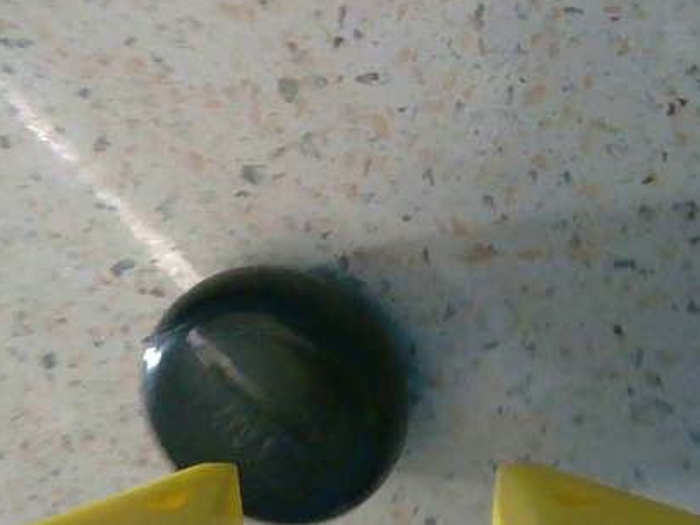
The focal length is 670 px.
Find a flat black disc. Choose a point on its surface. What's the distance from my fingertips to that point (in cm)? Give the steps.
Where the fingertips would meet: at (365, 496), depth ≈ 9.3 cm
Flat black disc: at (277, 388), depth ≈ 10.9 cm
Ahead = object depth - fingertip depth = 10.9 - 9.3 = 1.6 cm
Right of the fingertips ≈ -1.4 cm
Down from the fingertips ≈ -1.2 cm
Straight-line distance = √(ahead² + right² + down²) = √(1.6² + (-1.4)² + (-1.2)²) = 2.4 cm
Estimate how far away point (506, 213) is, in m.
0.113
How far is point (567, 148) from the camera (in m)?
0.107
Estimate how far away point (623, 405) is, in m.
0.116
